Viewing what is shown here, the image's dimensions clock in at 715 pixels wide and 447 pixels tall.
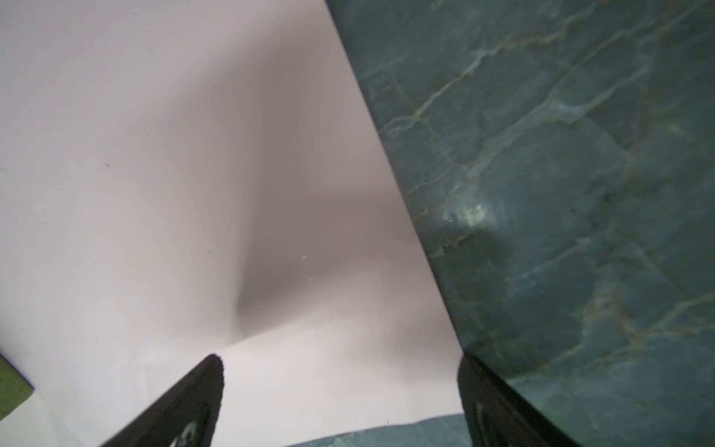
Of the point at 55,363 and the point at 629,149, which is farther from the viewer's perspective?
the point at 55,363

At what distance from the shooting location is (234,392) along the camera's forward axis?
0.118 meters

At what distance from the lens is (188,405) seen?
2.90 inches

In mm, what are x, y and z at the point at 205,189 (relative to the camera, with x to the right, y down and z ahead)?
(-45, -11, 83)

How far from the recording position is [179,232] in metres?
0.090

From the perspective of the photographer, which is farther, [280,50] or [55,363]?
[55,363]

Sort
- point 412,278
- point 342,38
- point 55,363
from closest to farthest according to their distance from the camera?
1. point 342,38
2. point 412,278
3. point 55,363

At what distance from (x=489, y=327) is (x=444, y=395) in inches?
1.39

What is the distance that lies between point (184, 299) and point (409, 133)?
0.337 feet

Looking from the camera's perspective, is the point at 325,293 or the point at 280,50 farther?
the point at 325,293

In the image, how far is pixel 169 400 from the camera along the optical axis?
0.233ft

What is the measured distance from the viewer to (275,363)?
0.354ft

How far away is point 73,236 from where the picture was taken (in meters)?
0.096

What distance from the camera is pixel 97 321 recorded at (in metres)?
0.112

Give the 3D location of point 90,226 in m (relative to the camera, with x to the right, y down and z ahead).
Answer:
(-0.094, 0.001, 0.093)

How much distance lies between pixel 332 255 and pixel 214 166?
0.152 ft

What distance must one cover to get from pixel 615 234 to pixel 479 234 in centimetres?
3.7

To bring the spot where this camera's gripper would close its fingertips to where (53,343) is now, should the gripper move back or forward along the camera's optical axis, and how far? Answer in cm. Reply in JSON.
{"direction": "forward", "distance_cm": 2.7}

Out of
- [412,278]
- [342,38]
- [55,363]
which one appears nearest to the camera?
[342,38]

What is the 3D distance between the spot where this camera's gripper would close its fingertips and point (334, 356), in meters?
0.008

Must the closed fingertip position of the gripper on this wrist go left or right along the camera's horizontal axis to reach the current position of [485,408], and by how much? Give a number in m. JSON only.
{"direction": "right", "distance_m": 0.046}

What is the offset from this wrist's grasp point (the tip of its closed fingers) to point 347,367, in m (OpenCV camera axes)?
(0.003, 0.005, 0.009)

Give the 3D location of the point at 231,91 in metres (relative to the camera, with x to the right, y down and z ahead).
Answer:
(-0.032, -0.035, 0.071)

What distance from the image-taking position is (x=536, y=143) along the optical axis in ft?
0.217

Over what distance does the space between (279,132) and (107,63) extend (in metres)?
0.053

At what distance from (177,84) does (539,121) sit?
0.327 ft

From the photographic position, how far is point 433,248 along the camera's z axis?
8.0 centimetres
